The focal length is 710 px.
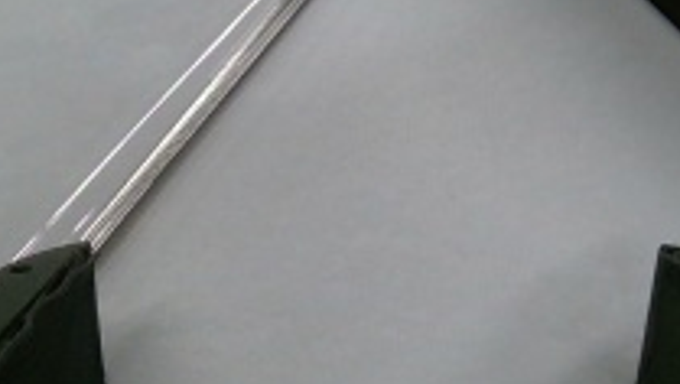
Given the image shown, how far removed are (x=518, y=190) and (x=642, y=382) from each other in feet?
0.123

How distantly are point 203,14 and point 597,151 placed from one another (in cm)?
7.9

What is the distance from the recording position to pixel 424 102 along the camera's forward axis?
0.431 ft

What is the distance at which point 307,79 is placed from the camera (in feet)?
0.437

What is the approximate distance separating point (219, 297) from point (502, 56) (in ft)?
0.234

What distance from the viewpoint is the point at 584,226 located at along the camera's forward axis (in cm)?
11.9

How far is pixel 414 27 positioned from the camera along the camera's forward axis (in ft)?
0.464

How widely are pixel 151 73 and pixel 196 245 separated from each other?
3.8cm

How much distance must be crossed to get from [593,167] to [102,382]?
0.290 feet

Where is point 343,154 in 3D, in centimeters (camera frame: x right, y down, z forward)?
(0.0, -0.6, 12.5)

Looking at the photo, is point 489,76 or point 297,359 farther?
point 489,76

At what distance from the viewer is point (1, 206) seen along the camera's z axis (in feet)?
0.382

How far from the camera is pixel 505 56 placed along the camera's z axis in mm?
138

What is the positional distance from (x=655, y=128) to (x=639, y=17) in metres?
0.027

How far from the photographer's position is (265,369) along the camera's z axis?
10.4cm

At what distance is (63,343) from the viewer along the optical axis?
0.253ft

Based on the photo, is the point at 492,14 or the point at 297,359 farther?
the point at 492,14

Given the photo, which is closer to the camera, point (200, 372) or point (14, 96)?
point (200, 372)

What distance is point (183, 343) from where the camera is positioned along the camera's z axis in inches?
4.13

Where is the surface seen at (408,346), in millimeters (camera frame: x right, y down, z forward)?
(10, 24, 106)

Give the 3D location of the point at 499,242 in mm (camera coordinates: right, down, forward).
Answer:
(26, 8, 116)
